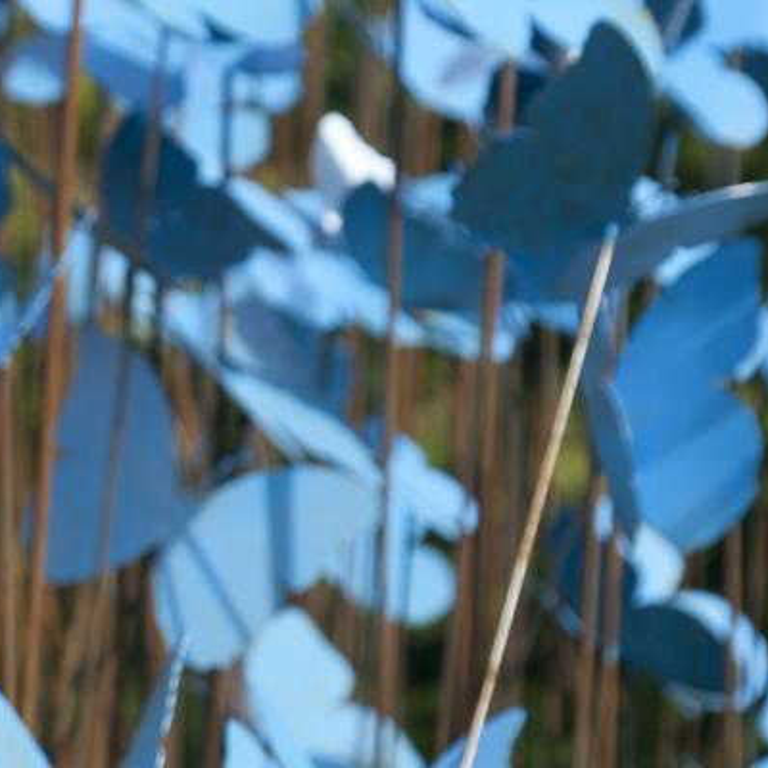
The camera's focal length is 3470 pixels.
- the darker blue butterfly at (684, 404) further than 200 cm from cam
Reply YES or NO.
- NO
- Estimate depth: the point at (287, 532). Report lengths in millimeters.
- 1093 mm
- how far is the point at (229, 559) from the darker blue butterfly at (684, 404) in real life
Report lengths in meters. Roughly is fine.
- 0.16 m
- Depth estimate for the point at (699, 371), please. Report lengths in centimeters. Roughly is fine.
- 101 cm
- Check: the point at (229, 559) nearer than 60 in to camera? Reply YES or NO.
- YES
